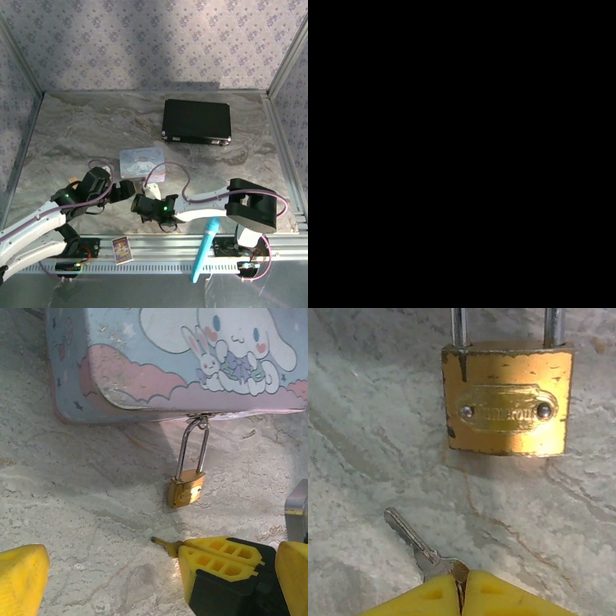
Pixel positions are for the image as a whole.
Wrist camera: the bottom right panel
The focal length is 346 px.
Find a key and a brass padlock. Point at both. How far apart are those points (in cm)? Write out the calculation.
Key: at (414, 542), depth ≈ 10.0 cm
Brass padlock: at (507, 400), depth ≈ 7.8 cm
Offset in the image plane ≈ 4.4 cm
Depth offset = 10.0 - 7.8 = 2.2 cm
Distance = sqrt(offset in the image plane^2 + depth offset^2) = sqrt(4.4^2 + 2.2^2) = 4.9 cm
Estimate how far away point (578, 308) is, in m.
0.093
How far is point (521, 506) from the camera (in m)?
0.095
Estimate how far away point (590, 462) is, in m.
0.092
